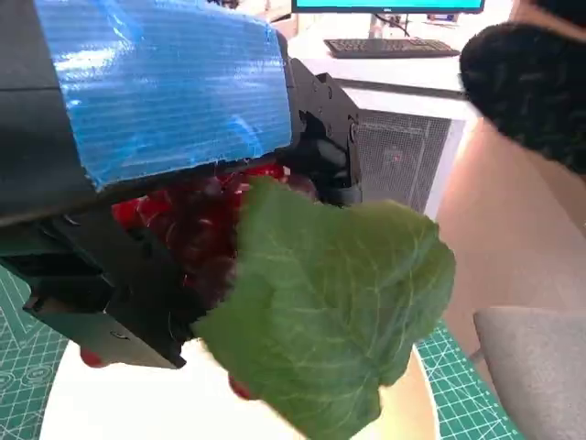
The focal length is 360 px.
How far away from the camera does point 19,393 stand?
0.890 feet

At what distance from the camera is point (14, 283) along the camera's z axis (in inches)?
14.24

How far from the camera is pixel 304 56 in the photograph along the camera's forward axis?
0.996m

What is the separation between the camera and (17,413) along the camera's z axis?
0.849ft

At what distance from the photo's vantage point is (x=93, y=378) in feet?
0.764

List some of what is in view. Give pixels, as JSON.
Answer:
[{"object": "plate", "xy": [138, 403]}, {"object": "red grapes", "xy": [197, 221]}]
